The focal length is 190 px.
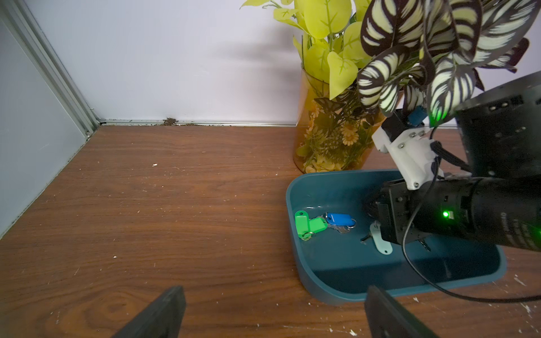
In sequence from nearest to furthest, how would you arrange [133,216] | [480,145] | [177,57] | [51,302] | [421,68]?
[480,145]
[421,68]
[51,302]
[133,216]
[177,57]

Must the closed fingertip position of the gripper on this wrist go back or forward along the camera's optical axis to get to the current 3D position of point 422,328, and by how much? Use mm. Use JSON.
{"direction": "back", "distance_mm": 31}

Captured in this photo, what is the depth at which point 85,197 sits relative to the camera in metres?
0.311

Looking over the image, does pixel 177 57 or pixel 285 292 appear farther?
pixel 177 57

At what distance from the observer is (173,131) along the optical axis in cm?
45.0

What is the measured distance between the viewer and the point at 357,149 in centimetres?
33.1

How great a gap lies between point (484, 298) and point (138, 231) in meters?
0.475

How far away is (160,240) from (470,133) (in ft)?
1.147

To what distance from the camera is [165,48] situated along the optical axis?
1.261 ft

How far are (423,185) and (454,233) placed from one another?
48 millimetres

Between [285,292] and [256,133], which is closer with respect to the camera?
[285,292]

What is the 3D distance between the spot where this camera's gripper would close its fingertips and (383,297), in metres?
0.050

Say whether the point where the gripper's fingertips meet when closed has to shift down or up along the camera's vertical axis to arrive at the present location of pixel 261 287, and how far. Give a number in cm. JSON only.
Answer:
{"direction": "down", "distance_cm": 7.6}

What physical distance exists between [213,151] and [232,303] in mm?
279

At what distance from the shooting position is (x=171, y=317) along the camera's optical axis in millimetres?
81

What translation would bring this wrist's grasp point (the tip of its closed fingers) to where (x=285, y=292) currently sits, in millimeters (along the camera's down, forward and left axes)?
(81, 140, -18)

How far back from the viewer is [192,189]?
13.22 inches

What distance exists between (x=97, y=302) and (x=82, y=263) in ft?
0.194

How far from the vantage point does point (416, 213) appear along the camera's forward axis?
20.1cm

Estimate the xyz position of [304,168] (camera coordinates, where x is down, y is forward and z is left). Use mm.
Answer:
(-20, 377, -67)

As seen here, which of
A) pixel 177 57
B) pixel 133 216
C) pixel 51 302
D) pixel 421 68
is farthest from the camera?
pixel 177 57

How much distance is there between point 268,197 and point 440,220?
226mm

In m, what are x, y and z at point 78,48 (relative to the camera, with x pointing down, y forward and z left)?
(-0.241, 0.372, 0.375)

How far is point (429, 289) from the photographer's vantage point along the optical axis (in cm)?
18.2

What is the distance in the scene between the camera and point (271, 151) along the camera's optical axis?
1.392 ft

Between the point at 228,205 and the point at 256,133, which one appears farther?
the point at 256,133

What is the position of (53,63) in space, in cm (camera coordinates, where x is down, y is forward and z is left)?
(-21.3, 37.0, 42.3)
